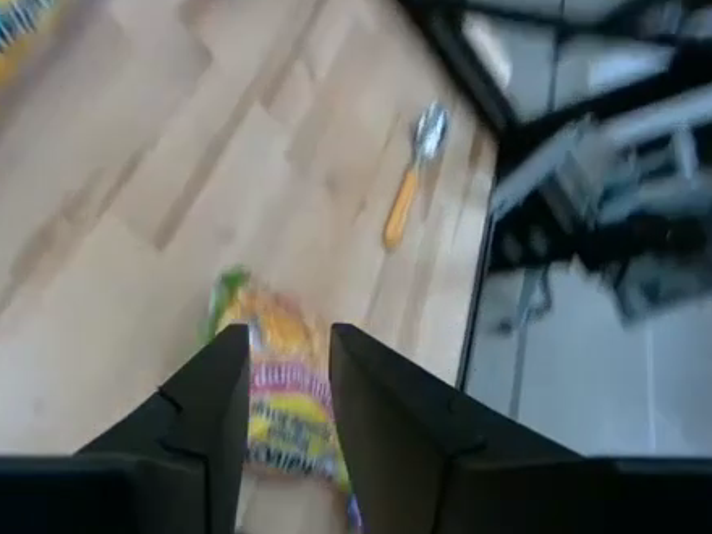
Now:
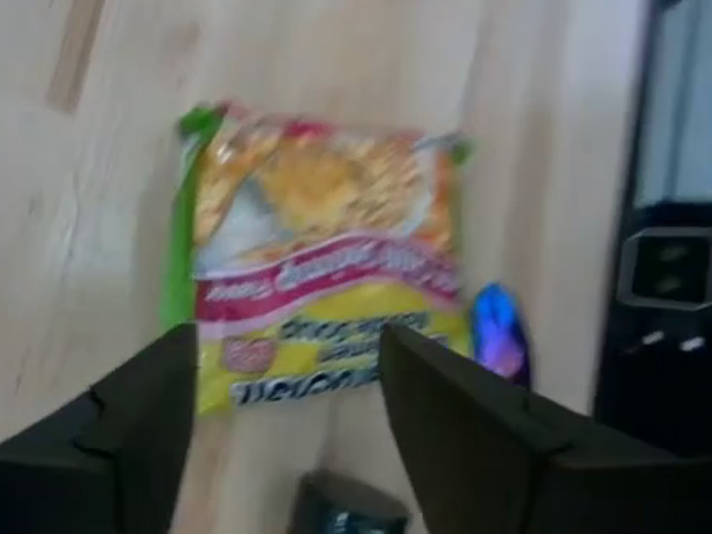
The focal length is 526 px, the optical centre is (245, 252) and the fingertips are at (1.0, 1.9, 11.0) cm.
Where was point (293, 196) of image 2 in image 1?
[275, 333]
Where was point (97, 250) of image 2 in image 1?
[155, 336]
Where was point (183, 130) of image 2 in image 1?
[222, 280]
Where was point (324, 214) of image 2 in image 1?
[288, 348]
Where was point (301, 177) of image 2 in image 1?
[280, 325]
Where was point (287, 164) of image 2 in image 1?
[274, 316]
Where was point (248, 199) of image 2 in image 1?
[251, 327]
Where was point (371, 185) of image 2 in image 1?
[313, 343]
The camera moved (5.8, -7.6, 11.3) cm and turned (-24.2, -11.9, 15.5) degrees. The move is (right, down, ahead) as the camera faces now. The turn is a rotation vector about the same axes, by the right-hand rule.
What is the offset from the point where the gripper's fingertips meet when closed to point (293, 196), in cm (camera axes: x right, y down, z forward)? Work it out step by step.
Match in image 1: (275, 333)
Lens distortion: small
With the camera's turn undone = (275, 333) rotated by (24.2, 11.9, -15.5) degrees = (381, 80)
Parallax in y = 80 - 196 = -116 px
Pixels from centre = 80 - 252 = -172 px
Depth = (focal length * move down - pixels from centre * move ahead) / parallax = (526 * (-7.6) - (-172) * 11.3) / (-116) = (-3997.6 - (-1943.6)) / (-116) = -2054 / (-116) = 17.7 cm
Right of the camera = (x - centre x) * depth / focal length = (293 - 245) * 17.7 / 526 = 1.6 cm
Down from the camera = (y - centre y) * depth / focal length = (196 - 252) * 17.7 / 526 = -1.9 cm
From the fingertips = (right, down, depth) - fingertips = (1.6, -1.9, 17.7) - (1.0, 1.9, 11.0) = (0.6, -3.8, 6.7) cm
Between the fingers? no
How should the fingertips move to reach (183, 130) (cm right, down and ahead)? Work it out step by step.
Match in image 1: (222, 280)
Lens distortion: small
With the camera's turn undone = (222, 280) rotated by (24.2, 11.9, -15.5) degrees = (311, 39)
Parallax in x = 311 - 183 = 128 px
Pixels from centre = 311 - 245 = 66 px
Depth = (focal length * move right - pixels from centre * move ahead) / parallax = (526 * 5.8 - 66 * 11.3) / 128 = (3050.8 - 745.8) / 128 = 2305 / 128 = 18.0 cm
Right of the camera = (x - centre x) * depth / focal length = (183 - 245) * 18.0 / 526 = -2.1 cm
Down from the camera = (y - centre y) * depth / focal length = (130 - 252) * 18.0 / 526 = -4.2 cm
From the fingertips = (right, down, depth) - fingertips = (-2.1, -4.2, 18.0) - (1.0, 1.9, 11.0) = (-3.1, -6.1, 7.0) cm
Between the fingers? no
